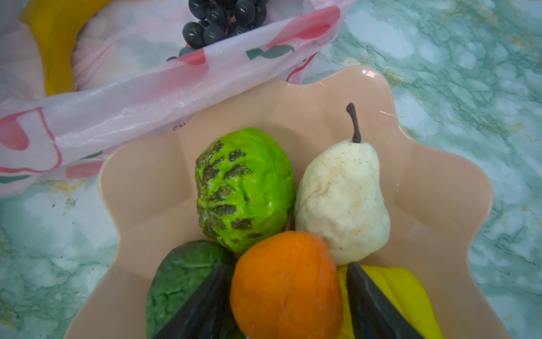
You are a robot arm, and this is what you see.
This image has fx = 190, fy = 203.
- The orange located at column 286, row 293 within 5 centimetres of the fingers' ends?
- yes
